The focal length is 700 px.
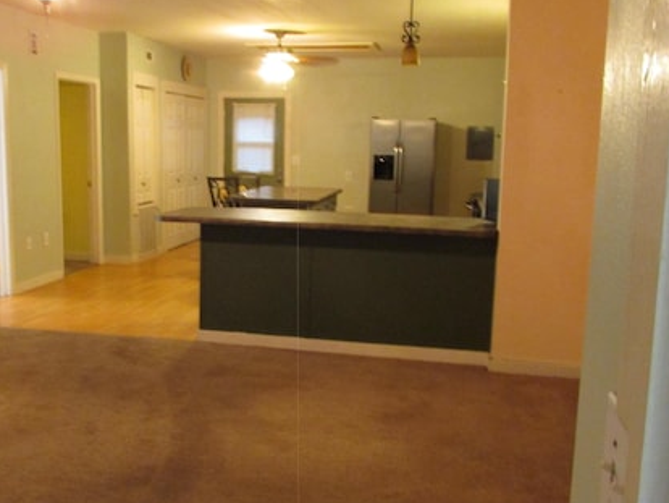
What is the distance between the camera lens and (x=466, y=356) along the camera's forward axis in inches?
184

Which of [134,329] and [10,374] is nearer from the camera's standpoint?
[10,374]

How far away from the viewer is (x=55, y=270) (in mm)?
6843

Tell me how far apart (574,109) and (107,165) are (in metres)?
5.02

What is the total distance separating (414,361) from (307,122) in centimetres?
550

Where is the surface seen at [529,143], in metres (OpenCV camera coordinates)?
(1.15, -0.65, 4.30)

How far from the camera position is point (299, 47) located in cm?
773

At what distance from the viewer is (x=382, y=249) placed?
472cm

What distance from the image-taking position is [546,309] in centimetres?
445

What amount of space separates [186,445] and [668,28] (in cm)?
313

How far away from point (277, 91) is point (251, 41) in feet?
5.65

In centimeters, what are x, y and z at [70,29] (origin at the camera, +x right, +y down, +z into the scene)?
(-260, -218, 675)

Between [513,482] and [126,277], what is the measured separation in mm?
4961

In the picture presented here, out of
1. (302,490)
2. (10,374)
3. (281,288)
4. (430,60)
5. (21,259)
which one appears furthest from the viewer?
(430,60)

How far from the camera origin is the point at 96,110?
7280 millimetres

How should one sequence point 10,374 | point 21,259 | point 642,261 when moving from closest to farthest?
point 642,261
point 10,374
point 21,259

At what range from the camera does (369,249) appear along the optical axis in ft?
15.5

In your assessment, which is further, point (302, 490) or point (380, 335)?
point (380, 335)

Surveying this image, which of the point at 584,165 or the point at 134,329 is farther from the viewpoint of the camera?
the point at 134,329

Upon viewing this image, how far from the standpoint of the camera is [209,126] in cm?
969

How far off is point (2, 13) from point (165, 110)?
271cm

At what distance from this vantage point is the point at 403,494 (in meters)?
2.90

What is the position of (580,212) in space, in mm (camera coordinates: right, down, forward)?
(1465, -232, 4335)
